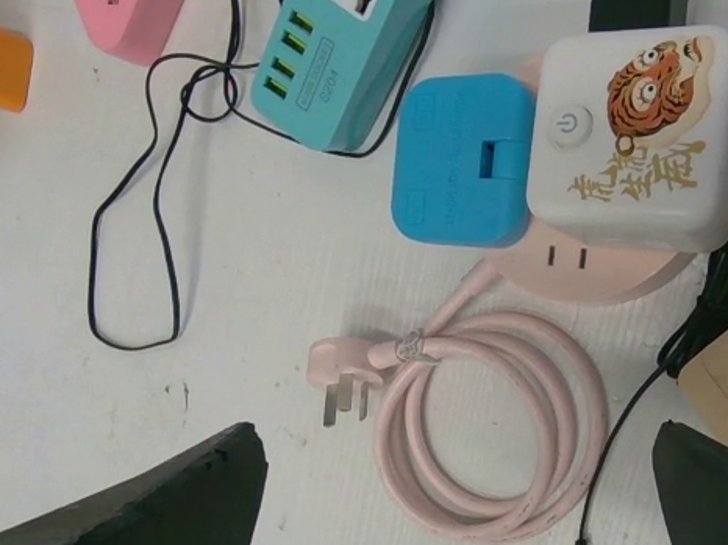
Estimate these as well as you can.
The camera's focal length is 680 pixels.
- how much distance between gripper fingers and the spare sockets located at (639, 141)
Use a full sentence.
- The spare sockets located at (639, 141) lies roughly 10.1cm from the fingertips.
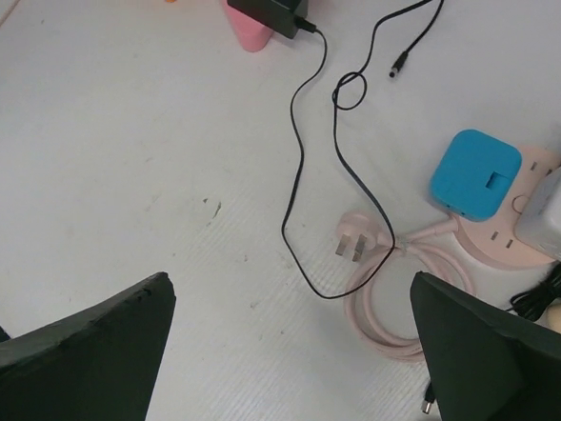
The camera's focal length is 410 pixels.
- how much distance between gripper fingers and the pink three-pin plug located at (354, 240)
Use a full sentence.
- The pink three-pin plug located at (354, 240) lies roughly 20.7cm from the fingertips.
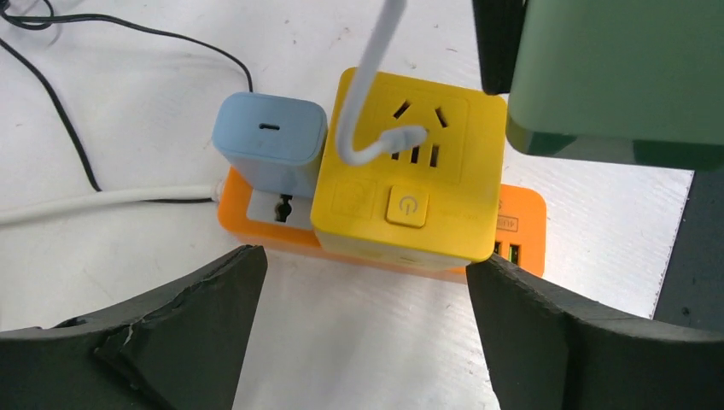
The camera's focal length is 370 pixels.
- how much distance between gripper fingers and the yellow socket cube located at (410, 171)
Use a full sentence.
- The yellow socket cube located at (410, 171) lies roughly 4.2cm from the fingertips.
